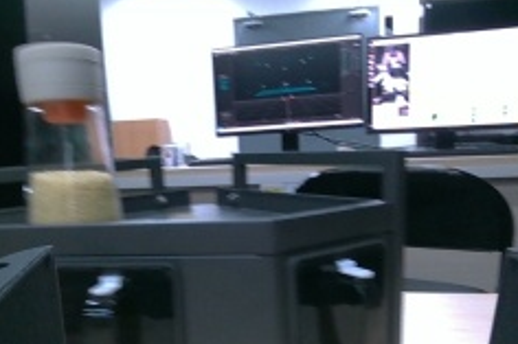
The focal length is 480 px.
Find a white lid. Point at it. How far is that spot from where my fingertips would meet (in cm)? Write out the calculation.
Where the fingertips would meet: pixel (268, 273), depth ≈ 11.2 cm
White lid: pixel (60, 66), depth ≈ 31.9 cm
Ahead = object depth - fingertip depth = 31.9 - 11.2 = 20.7 cm
Right of the fingertips ≈ -12.3 cm
Down from the fingertips ≈ -12.4 cm
Total distance = √(ahead² + right² + down²) = √(20.7² + (-12.3)² + (-12.4)²) = 27.1 cm
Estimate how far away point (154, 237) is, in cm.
26.5
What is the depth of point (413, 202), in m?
0.94
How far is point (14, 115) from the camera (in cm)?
166.5
